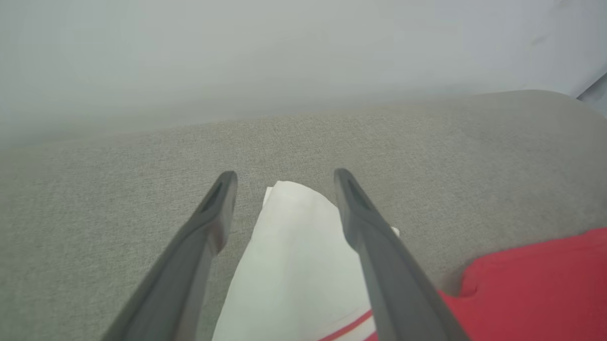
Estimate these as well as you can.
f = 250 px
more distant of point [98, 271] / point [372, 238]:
point [98, 271]
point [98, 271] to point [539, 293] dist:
0.355 metres
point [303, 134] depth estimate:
0.297 metres
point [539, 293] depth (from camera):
0.204 metres
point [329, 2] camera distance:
0.359 metres
